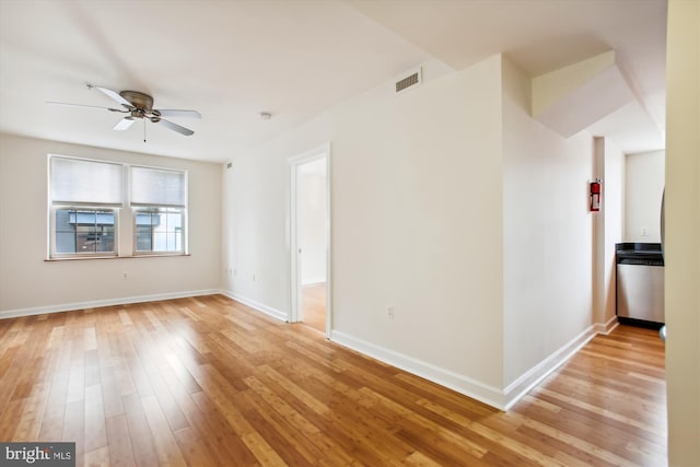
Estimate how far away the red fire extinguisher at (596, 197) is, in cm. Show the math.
Endpoints: (595, 179), (594, 212)
Real size ≈ 37.6 cm
Apparent size = √((595 − 594)² + (212 − 179)²) = 33 px
Focal length ≈ 320 px
Distance = focal length × real size ÷ apparent size = 320 × 37.6 ÷ 33 = 364.6 cm
